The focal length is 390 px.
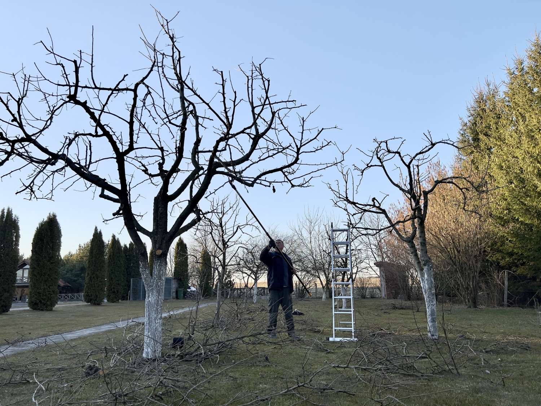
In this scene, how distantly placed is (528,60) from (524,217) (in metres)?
7.79

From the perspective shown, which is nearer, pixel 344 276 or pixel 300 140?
pixel 300 140

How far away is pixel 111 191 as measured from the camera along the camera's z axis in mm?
5355

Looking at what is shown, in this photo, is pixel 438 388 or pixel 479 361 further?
pixel 479 361

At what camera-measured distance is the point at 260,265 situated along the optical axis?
23078 mm

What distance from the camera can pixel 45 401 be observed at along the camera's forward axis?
3.69 meters

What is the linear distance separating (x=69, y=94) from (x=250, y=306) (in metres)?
4.27

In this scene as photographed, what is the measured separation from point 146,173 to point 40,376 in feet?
10.7

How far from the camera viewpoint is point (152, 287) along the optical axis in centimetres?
532

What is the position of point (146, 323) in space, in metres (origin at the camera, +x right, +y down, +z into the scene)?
(-1.67, 1.62, 5.20)

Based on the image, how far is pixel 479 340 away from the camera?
7.18 metres

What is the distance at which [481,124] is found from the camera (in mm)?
21625

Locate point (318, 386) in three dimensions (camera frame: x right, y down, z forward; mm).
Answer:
(493, 1889, 3992)

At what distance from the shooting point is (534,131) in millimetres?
16969

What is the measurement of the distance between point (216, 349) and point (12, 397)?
7.29 ft

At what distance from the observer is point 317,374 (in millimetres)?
4625

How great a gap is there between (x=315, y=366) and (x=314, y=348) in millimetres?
1377

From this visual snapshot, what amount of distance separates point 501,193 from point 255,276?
15336 mm

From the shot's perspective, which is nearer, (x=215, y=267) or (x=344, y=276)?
(x=215, y=267)

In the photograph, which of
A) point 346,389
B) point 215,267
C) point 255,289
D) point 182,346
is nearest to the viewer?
point 346,389

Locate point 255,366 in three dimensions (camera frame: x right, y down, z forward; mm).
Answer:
(-193, 2162, 5125)

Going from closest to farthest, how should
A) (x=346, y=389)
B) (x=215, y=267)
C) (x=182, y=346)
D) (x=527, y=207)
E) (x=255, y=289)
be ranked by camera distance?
(x=346, y=389), (x=182, y=346), (x=215, y=267), (x=527, y=207), (x=255, y=289)

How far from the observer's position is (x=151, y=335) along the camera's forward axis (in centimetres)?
513
